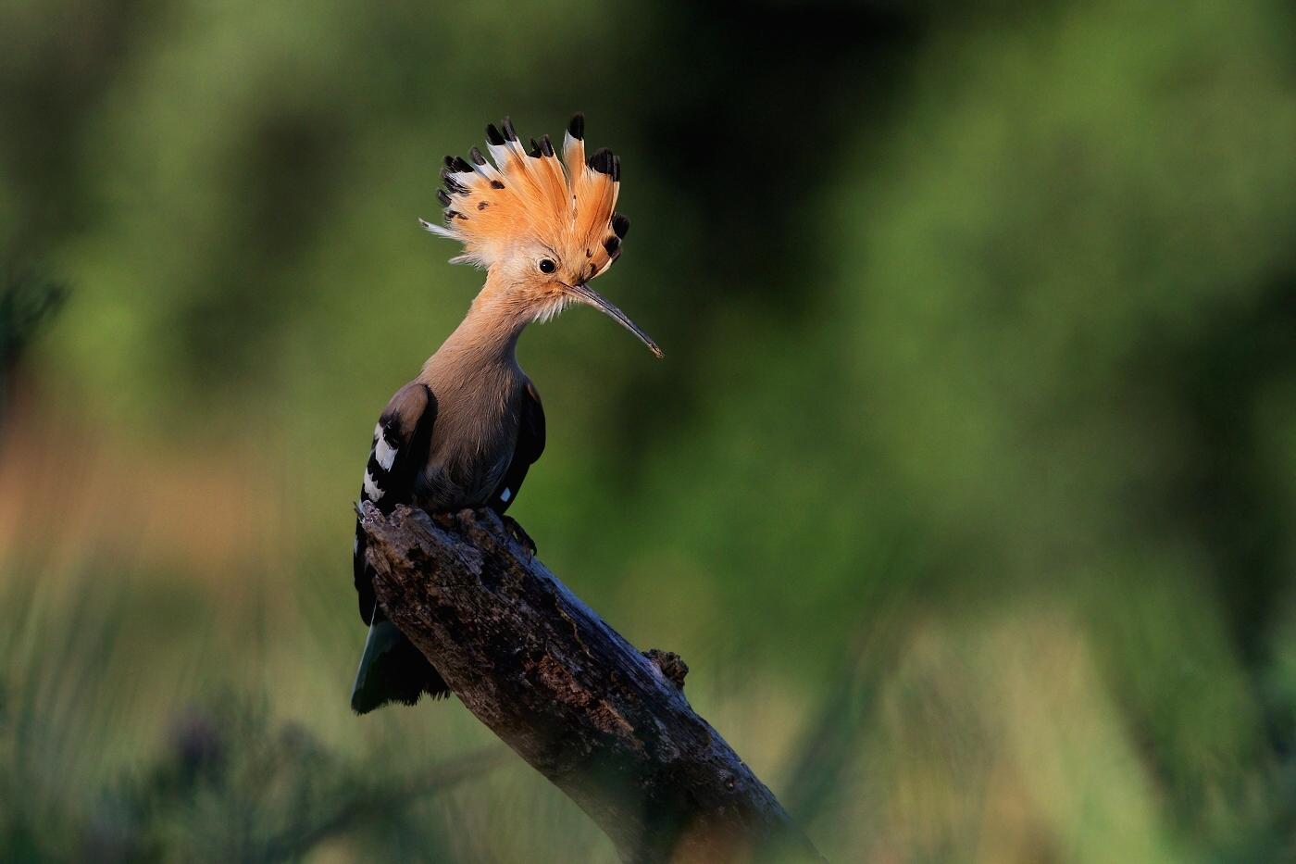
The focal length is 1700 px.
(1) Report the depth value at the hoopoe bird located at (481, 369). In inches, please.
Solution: About 27.1 in
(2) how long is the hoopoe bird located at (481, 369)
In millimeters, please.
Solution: About 260 mm
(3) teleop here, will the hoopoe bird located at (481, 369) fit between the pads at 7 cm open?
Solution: Nope
